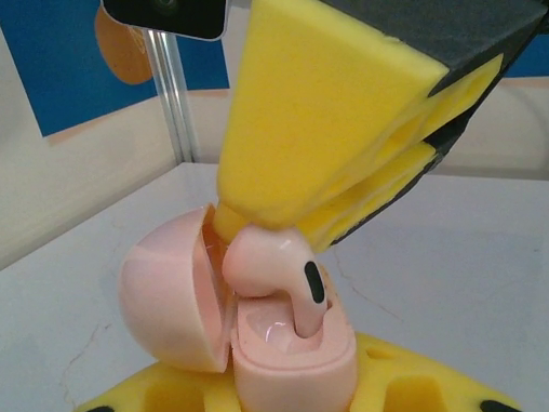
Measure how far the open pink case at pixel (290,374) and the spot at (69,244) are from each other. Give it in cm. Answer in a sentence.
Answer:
It's about 58.6 cm.
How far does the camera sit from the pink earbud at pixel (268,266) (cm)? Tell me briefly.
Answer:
7.2 cm, roughly.
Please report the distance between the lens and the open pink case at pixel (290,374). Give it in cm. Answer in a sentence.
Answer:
I'd estimate 6.2 cm.
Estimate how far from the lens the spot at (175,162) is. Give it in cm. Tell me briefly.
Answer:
Looks like 86.6 cm.
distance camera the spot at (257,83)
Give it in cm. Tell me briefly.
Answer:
6.9 cm, roughly.
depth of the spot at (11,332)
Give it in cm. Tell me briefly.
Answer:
42.3 cm, roughly.
